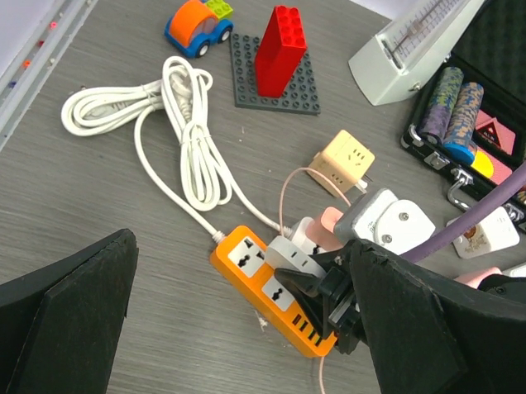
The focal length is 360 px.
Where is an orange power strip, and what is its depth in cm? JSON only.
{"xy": [237, 256], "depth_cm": 37.8}
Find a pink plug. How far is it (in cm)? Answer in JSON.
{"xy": [320, 229], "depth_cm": 38.6}
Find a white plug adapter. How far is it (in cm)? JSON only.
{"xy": [491, 235], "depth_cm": 46.3}
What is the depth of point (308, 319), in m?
0.364
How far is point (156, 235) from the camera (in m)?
0.393
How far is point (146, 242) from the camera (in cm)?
38.7
